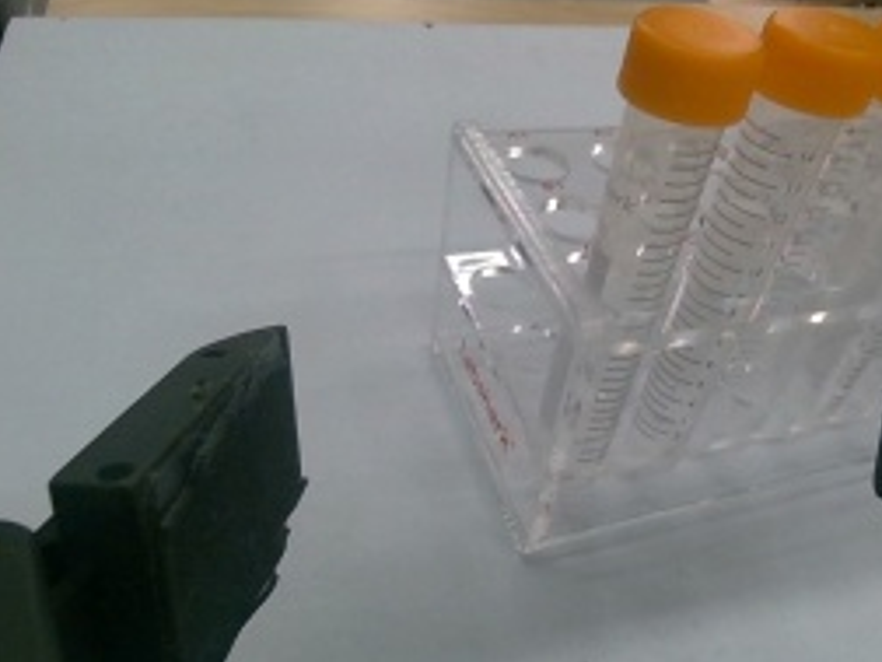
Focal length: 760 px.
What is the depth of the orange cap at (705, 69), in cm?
11.5
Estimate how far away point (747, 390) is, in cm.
18.4
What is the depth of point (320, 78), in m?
0.35
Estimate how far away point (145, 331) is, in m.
0.22
